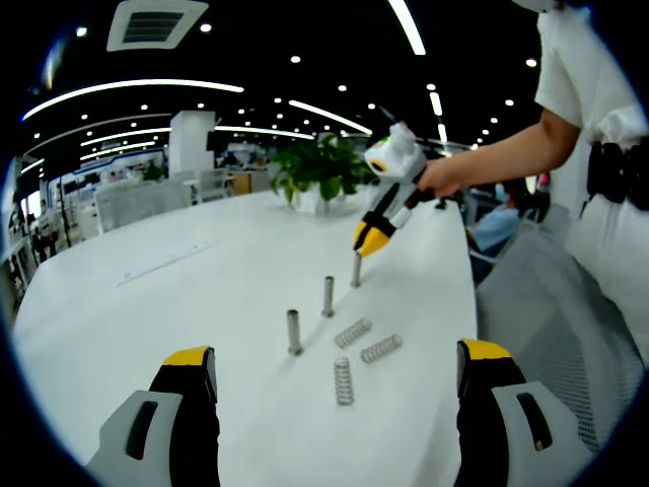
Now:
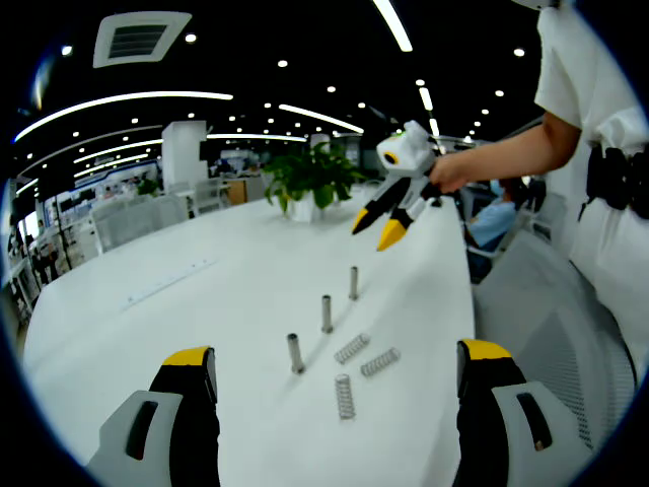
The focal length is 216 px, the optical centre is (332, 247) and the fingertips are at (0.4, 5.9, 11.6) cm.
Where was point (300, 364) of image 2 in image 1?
[298, 346]
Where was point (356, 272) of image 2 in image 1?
[359, 260]
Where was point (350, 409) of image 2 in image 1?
[348, 395]
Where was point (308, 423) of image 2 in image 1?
[304, 407]
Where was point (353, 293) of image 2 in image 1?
[355, 281]
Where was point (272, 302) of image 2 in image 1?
[272, 284]
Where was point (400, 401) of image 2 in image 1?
[401, 389]
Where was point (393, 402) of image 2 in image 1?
[394, 390]
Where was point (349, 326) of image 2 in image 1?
[350, 311]
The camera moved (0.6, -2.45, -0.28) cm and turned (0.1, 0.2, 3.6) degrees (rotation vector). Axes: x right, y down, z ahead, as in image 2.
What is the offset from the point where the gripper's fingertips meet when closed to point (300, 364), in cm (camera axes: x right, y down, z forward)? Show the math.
In image 1: (298, 346)
Lens distortion: too large to triangulate
Depth: about 21.6 cm
Right of the camera: about -3.6 cm
Down from the camera: about 13.2 cm
Offset = (right, down, depth) - fingertips = (-3.6, 13.2, 21.6) - (0.4, 5.9, 11.6) = (-4.0, 7.3, 10.0) cm
Would the fingertips close on that exact spot? no
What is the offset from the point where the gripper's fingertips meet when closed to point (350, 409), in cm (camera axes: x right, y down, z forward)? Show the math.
In image 1: (348, 395)
Lens distortion: too large to triangulate
Depth: about 17.3 cm
Right of the camera: about 1.7 cm
Down from the camera: about 16.4 cm
Offset = (right, down, depth) - fingertips = (1.7, 16.4, 17.3) - (0.4, 5.9, 11.6) = (1.3, 10.5, 5.7) cm
Would the fingertips close on that exact spot? no
